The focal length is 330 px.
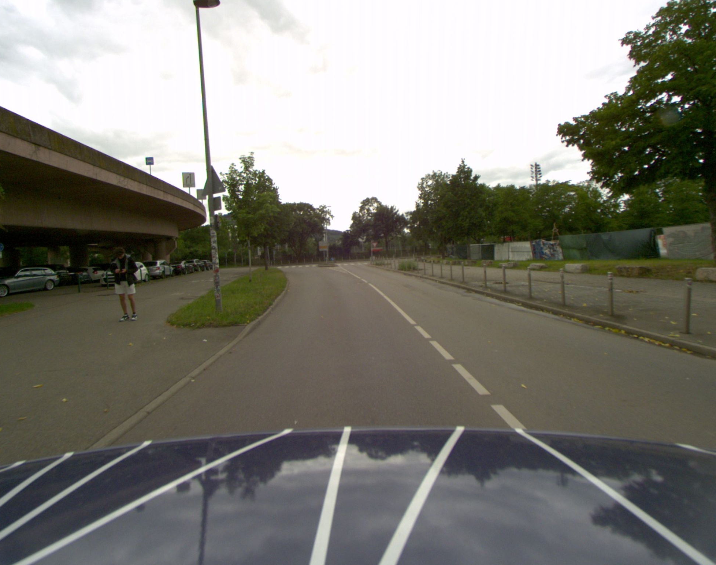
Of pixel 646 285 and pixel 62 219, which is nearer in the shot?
pixel 646 285

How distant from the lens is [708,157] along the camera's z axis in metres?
11.7

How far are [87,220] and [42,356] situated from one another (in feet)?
70.0

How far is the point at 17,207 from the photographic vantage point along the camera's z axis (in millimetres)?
16413

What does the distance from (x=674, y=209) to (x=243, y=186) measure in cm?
7335

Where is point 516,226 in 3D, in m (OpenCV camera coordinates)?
(23.94, -8.60, 50.75)

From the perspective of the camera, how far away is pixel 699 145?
37.3ft

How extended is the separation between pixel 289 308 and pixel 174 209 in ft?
90.8

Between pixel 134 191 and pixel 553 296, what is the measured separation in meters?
23.4

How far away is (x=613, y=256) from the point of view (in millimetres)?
20868

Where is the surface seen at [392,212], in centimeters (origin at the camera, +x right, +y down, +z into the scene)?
(727, -1507, 7017)

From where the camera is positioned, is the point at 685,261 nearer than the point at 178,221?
Yes

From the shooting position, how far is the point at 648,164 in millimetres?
11309

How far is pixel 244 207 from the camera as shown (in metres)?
16.7

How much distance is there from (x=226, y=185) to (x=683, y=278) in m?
18.8

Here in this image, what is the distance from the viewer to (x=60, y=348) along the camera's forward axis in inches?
252

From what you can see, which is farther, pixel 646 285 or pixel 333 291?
pixel 333 291

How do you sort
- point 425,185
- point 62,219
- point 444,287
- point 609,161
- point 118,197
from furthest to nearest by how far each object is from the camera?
point 425,185
point 118,197
point 62,219
point 444,287
point 609,161

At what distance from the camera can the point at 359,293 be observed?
46.5ft

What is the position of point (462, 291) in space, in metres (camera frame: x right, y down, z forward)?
(4.21, 0.35, 13.65)

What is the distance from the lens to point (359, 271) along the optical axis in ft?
96.0

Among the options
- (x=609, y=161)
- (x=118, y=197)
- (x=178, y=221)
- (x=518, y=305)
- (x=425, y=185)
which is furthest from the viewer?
(x=178, y=221)

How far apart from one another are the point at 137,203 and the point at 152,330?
74.4ft
